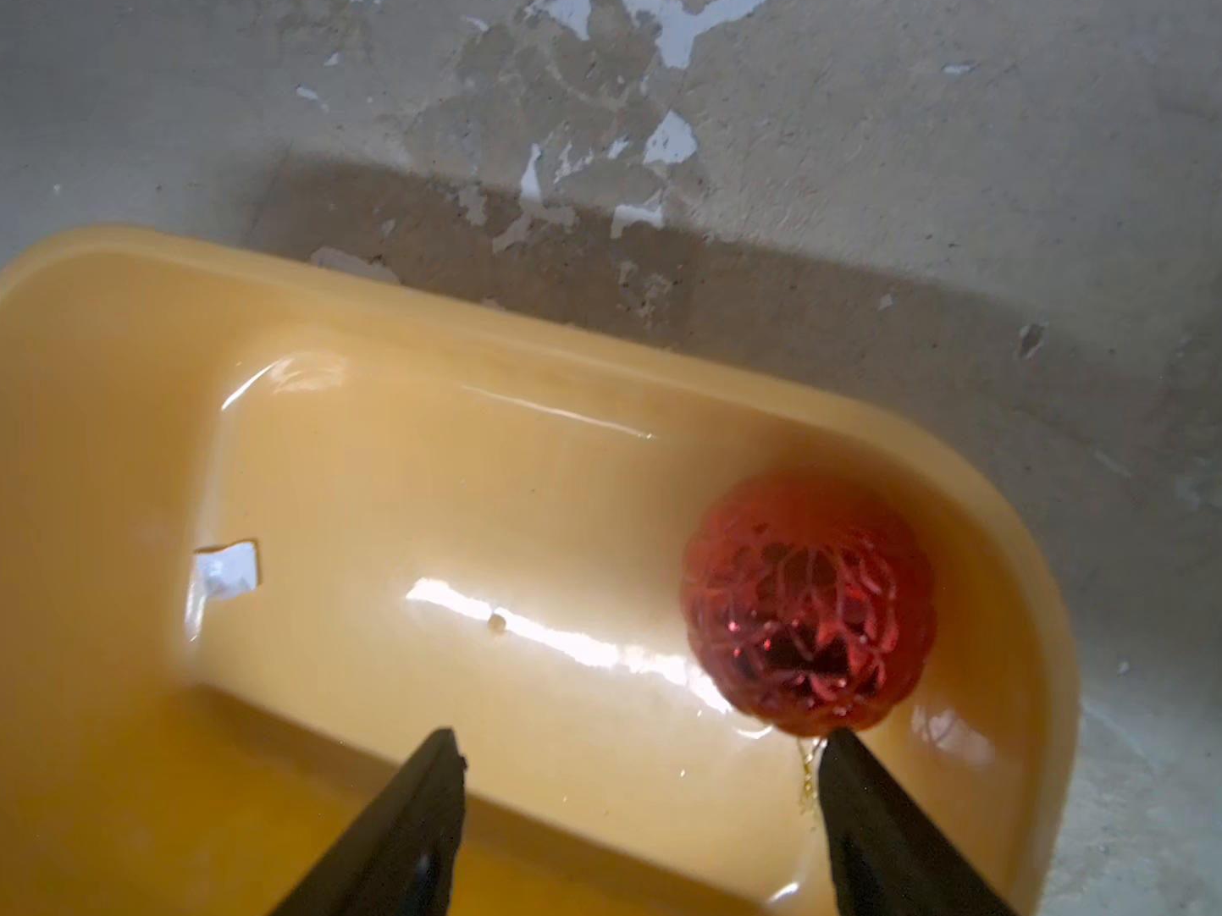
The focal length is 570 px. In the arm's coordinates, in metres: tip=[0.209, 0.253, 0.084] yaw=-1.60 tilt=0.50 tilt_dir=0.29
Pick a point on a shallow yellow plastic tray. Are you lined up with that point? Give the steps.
Shallow yellow plastic tray: pixel (465, 467)
Spot straight below the gripper: (684, 629)
Offset right in the picture ≈ -0.068 m
Offset up in the picture ≈ 0.043 m
Picture right, in the arm's axes = (cos(yaw), sin(yaw)) = (cos(-1.60), sin(-1.60)) = (-0.029, -1.000)
Picture up, in the arm's axes = (-sin(yaw), cos(yaw)) = (1.000, -0.029)
Move = offset right * picture right + offset up * picture up = -0.068 * (-0.029, -1.000) + 0.043 * (1.000, -0.029) = (0.045, 0.067) m
Target = tip + move = (0.209, 0.253) + (0.045, 0.067) = (0.254, 0.320) m
Distance to move = sqrt(0.045^2 + 0.067^2) = 0.081 m
Lined up (within 0.02 m)? 0.081 >= 0.02, so no
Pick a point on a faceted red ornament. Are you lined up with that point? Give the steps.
Faceted red ornament: pixel (809, 615)
Spot straight below the gripper: (684, 629)
Offset right in the picture ≈ 0.028 m
Offset up in the picture ≈ 0.019 m
Picture right, in the arm's axes = (cos(yaw), sin(yaw)) = (cos(-1.60), sin(-1.60)) = (-0.029, -1.000)
Picture up, in the arm's axes = (-sin(yaw), cos(yaw)) = (1.000, -0.029)
Move = offset right * picture right + offset up * picture up = 0.028 * (-0.029, -1.000) + 0.019 * (1.000, -0.029) = (0.018, -0.029) m
Target = tip + move = (0.209, 0.253) + (0.018, -0.029) = (0.227, 0.224) m
Distance to move = sqrt(0.018^2 + (-0.029)^2) = 0.034 m
Lined up (within 0.02 m)? 0.034 >= 0.02, so no
